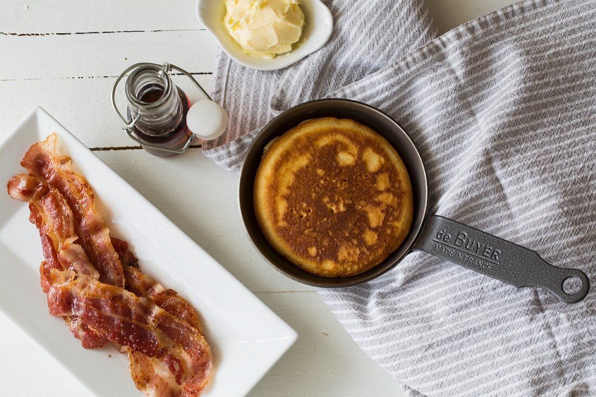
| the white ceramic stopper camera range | 44.0 centimetres |
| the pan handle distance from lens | 40.4 centimetres |
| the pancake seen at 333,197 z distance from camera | 42.8 centimetres |
